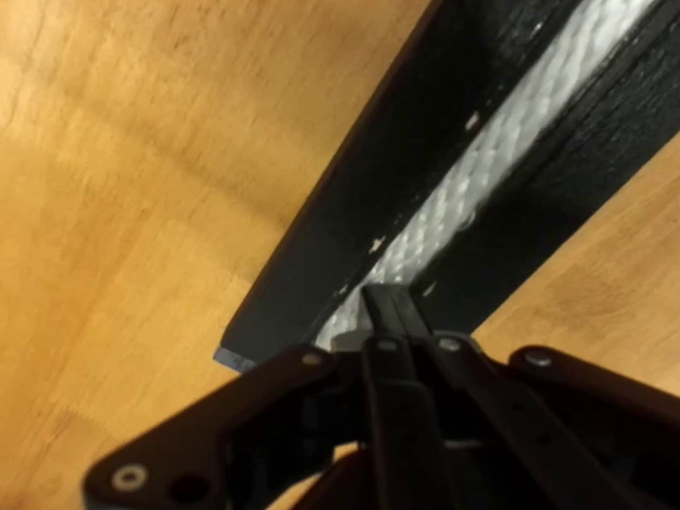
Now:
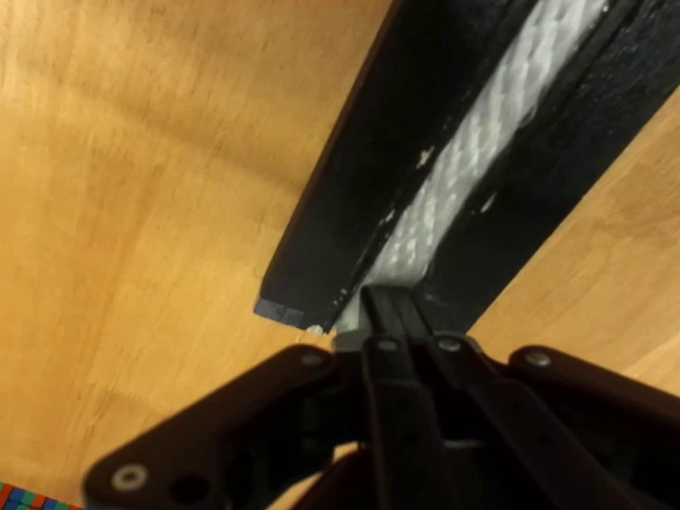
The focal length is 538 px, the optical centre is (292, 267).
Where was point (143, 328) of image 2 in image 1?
[110, 356]
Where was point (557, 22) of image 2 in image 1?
[495, 151]
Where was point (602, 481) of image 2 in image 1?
on the gripper
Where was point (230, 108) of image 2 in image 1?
[217, 169]
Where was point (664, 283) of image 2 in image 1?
hidden
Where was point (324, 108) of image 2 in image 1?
[302, 179]
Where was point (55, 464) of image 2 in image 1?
[5, 477]
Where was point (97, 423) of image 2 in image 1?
[53, 442]
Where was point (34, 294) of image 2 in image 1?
[11, 311]
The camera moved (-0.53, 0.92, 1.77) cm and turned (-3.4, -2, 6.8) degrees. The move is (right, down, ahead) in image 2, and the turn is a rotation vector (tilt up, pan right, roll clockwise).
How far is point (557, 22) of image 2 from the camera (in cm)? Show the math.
Match in image 1: (495, 151)
Lens distortion: small
Without the rotation = (495, 151) rotated by (3.4, 2, -6.8) degrees = (503, 90)
Shift in y = 90 - 22 = 68 px
Pixels from centre = 90 - 267 = -177 px
Depth = (focal length * move down - pixels from centre * move ahead) / shift = (538 * 0.92 - (-177) * 1.77) / 68 = (494.96 - (-313.29)) / 68 = 808.25 / 68 = 11.9 cm
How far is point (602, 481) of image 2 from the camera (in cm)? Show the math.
Match in image 1: it moves with the camera, so can't triangulate
Estimated depth ~ 7.6 cm
